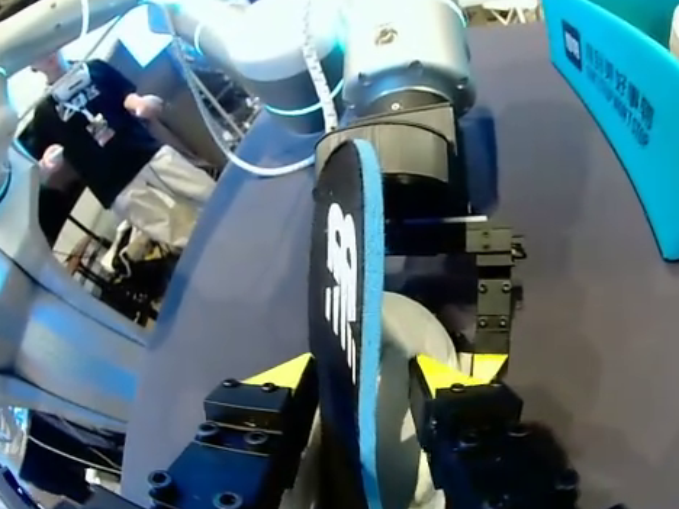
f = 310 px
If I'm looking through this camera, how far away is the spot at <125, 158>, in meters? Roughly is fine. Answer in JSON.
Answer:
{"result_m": 1.11}
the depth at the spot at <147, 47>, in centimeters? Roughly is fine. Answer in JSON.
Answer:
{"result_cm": 123}
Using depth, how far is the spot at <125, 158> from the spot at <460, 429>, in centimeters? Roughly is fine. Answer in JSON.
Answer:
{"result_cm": 155}
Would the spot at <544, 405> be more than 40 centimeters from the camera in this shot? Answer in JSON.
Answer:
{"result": false}
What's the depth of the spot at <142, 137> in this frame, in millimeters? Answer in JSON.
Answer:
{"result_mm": 1165}
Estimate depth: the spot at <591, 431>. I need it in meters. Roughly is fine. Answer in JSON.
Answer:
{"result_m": 0.12}
